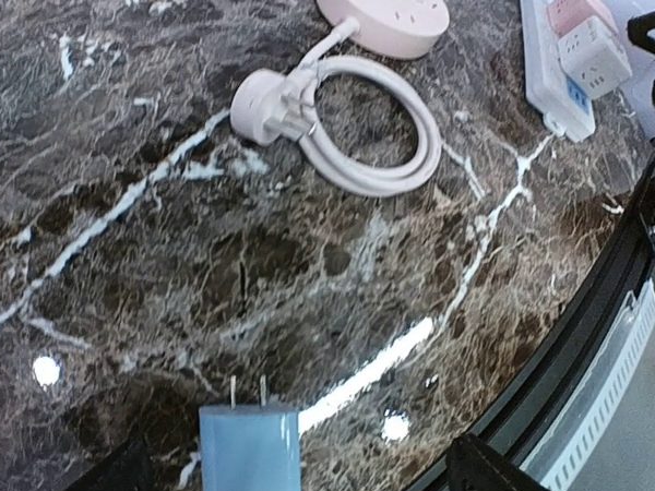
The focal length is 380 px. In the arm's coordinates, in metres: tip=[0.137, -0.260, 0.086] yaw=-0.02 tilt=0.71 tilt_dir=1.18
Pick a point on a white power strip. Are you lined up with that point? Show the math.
White power strip: pixel (563, 104)
Spot straight below the gripper: (267, 428)
Offset right in the picture ~ 0.264 m
Offset up in the picture ~ 0.226 m
Picture right, in the arm's axes = (cos(yaw), sin(yaw)) = (cos(-0.02), sin(-0.02)) = (1.000, -0.020)
Picture up, in the arm's axes = (-sin(yaw), cos(yaw)) = (0.020, 1.000)
Move = offset right * picture right + offset up * picture up = 0.264 * (1.000, -0.020) + 0.226 * (0.020, 1.000) = (0.269, 0.221) m
New position = tip + move = (0.137, -0.260) + (0.269, 0.221) = (0.406, -0.039) m
Distance to move = sqrt(0.269**2 + 0.221**2) = 0.348 m
Lined up (within 0.02 m)? 0.348 >= 0.02, so no
